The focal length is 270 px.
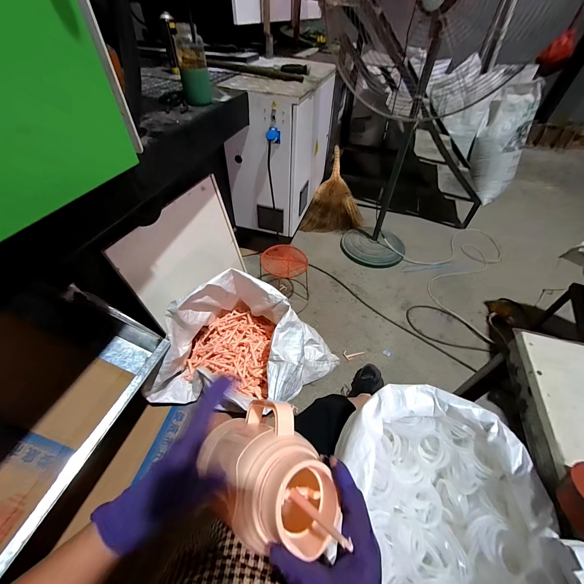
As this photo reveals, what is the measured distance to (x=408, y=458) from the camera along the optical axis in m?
0.52

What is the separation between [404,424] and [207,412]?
576 millimetres

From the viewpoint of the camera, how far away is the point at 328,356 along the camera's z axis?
3.643 ft

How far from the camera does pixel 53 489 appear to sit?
536 mm

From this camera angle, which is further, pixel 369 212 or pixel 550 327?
pixel 369 212

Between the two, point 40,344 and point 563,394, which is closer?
point 563,394

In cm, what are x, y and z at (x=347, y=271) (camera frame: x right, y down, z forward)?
(32.3, -12.3, 155.6)

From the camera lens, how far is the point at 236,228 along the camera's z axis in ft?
4.87

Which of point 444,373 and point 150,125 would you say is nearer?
point 150,125

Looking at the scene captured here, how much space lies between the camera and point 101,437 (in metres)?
0.61

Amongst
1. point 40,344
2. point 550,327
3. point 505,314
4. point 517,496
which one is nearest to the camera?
point 517,496

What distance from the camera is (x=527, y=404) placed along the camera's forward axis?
511 mm

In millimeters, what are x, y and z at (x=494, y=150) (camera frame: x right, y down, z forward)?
(1431, -1000, 1876)

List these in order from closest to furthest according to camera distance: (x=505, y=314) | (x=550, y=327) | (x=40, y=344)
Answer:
1. (x=40, y=344)
2. (x=550, y=327)
3. (x=505, y=314)

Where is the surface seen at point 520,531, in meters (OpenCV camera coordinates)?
(0.358, 0.375, 0.415)

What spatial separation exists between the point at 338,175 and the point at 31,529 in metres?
1.97

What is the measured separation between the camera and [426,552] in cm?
45.7

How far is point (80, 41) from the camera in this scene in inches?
16.22

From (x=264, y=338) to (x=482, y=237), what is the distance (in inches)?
64.93

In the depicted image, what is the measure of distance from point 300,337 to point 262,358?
164mm

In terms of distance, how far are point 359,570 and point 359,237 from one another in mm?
1593

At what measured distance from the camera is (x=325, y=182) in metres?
1.82

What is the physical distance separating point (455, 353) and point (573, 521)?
3.063 ft
